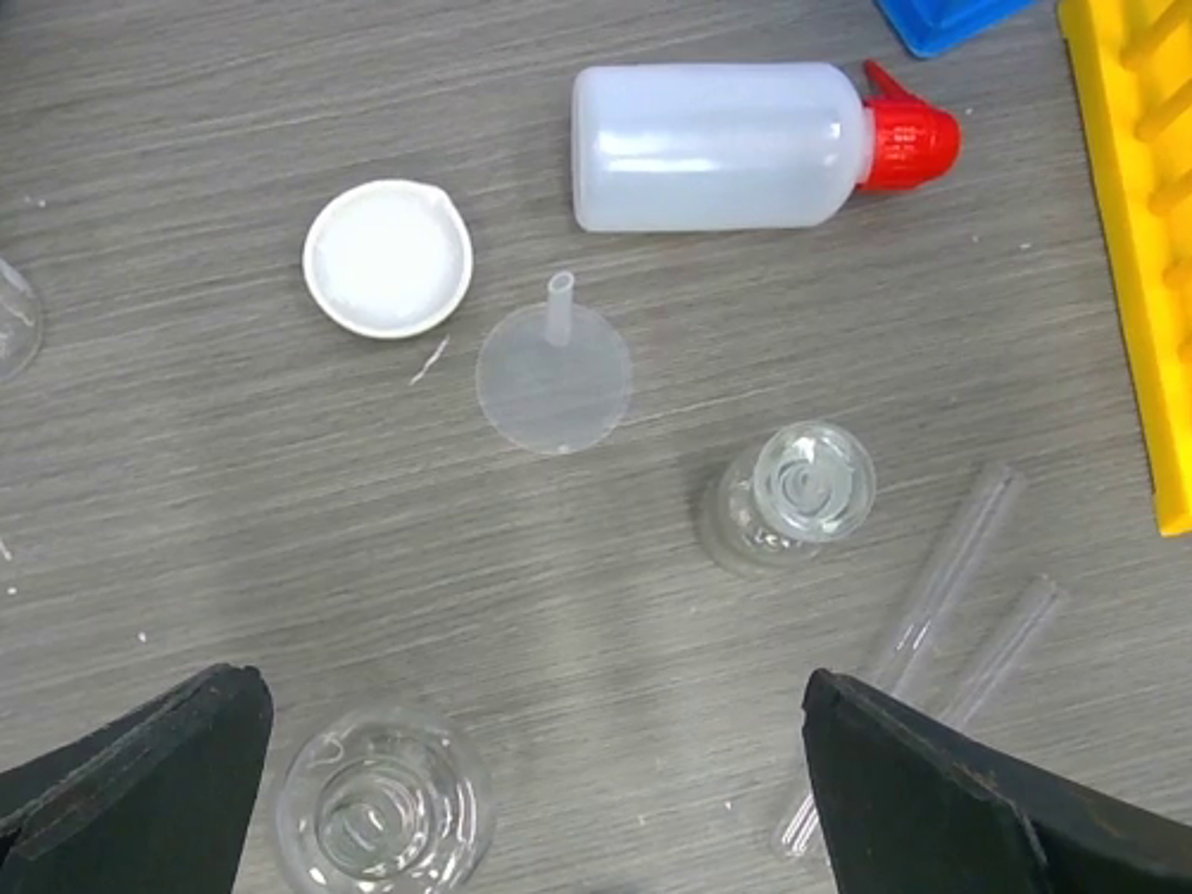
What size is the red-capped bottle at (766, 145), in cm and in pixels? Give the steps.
True size ~ 15.1 cm
Edge pixels: (572, 150), (959, 142)
Apparent size = sqrt((959 - 572)**2 + (150 - 142)**2) = 387 px
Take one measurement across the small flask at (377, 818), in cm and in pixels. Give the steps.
True size ~ 7.2 cm
Edge pixels: (293, 884), (466, 750)
Apparent size = sqrt((466 - 293)**2 + (884 - 750)**2) = 219 px
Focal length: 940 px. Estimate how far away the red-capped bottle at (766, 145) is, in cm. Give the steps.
Depth = focal length * true size / apparent size = 940 * 15.1 / 387 = 36.7 cm
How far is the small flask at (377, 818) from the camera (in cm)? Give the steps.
Depth = focal length * true size / apparent size = 940 * 7.2 / 219 = 30.9 cm
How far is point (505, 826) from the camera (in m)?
0.365
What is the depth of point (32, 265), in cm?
38.2
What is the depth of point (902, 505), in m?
0.381
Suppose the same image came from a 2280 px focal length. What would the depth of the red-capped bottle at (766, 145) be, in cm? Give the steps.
Depth = focal length * true size / apparent size = 2280 * 15.1 / 387 = 89.0 cm
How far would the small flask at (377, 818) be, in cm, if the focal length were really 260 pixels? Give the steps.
Depth = focal length * true size / apparent size = 260 * 7.2 / 219 = 8.5 cm
